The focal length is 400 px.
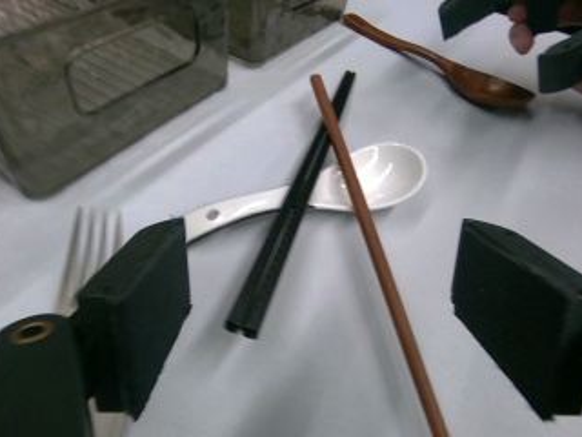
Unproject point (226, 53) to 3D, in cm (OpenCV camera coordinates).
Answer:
(-4.2, -10.7, 25.6)

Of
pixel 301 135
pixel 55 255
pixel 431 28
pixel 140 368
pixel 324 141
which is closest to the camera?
pixel 140 368

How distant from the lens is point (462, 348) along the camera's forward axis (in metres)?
0.171

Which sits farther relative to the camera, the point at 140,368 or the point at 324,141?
the point at 324,141

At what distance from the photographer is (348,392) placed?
0.500ft

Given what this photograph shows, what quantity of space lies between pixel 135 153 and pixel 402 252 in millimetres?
155

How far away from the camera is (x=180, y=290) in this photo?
89mm

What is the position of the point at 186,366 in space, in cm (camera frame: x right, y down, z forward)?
(-4.0, 5.7, 15.0)

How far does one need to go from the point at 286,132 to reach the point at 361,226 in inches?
3.66

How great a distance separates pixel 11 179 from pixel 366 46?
0.941 feet

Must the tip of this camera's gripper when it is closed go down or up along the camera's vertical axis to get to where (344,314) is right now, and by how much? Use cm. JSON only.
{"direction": "down", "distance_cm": 3.5}

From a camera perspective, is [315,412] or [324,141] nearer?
[315,412]

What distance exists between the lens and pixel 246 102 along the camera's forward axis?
26.7cm

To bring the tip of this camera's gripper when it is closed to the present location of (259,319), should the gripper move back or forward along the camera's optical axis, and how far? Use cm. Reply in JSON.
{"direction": "forward", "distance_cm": 2.6}

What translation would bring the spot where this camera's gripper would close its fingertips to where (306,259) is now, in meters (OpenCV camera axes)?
(-0.001, 0.012, 0.076)

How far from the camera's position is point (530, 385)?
0.075 metres

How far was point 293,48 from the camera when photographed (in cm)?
32.6

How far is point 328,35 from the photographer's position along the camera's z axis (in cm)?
34.9

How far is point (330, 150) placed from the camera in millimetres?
244

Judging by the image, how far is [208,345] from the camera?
15.7 centimetres

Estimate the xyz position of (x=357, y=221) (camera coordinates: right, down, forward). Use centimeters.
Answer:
(3.2, 0.1, 19.3)

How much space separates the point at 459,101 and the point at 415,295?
0.189 m

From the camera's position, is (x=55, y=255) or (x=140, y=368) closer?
(x=140, y=368)

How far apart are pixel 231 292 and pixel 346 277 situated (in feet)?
0.177

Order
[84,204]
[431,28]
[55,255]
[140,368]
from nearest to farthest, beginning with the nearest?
[140,368]
[55,255]
[84,204]
[431,28]

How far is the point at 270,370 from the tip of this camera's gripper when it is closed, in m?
0.068
